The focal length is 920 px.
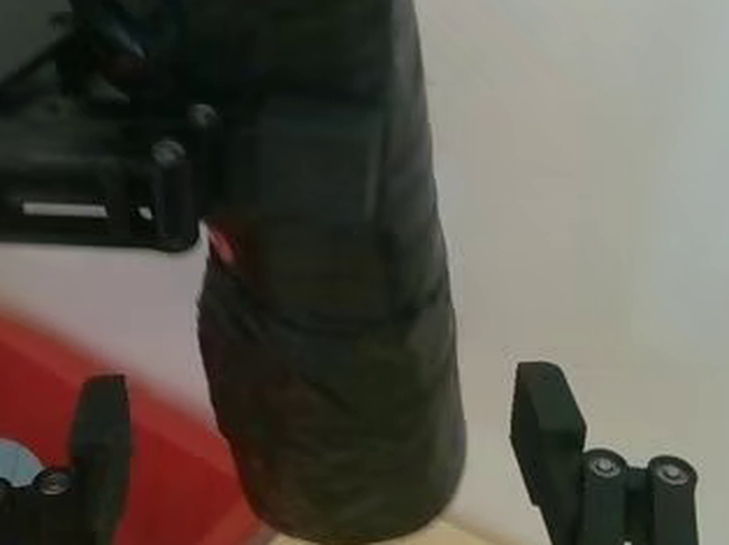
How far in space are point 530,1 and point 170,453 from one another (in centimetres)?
22.7

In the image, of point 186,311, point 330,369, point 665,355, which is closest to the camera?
point 330,369

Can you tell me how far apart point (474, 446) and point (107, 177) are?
224 millimetres

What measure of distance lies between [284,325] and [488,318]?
15.0 cm

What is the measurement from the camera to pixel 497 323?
301mm

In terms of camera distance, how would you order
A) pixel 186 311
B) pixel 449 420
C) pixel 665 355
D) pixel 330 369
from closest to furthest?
pixel 330 369, pixel 449 420, pixel 665 355, pixel 186 311

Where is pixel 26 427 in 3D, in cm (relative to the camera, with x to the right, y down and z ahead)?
(-15.3, 7.0, 40.7)

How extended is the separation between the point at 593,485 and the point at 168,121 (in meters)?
0.089

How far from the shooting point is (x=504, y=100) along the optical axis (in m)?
0.270

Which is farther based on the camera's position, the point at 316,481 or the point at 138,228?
the point at 316,481

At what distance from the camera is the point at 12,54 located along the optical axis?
0.136 meters

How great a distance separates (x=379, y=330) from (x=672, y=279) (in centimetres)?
13.6

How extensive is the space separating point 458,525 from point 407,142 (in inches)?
9.20

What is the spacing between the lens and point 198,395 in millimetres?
388

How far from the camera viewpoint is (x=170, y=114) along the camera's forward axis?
13.4 cm

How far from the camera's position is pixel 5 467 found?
0.320 m

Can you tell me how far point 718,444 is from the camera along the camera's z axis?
11.13 inches

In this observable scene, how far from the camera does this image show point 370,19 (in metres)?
0.126

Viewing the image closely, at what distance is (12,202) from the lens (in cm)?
13.1

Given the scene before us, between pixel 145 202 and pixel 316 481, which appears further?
pixel 316 481

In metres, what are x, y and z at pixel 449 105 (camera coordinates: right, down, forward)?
(0.025, -0.051, 0.278)

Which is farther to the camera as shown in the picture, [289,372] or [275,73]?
[289,372]

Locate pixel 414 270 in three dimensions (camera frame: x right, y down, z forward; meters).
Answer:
(0.008, -0.001, 0.160)
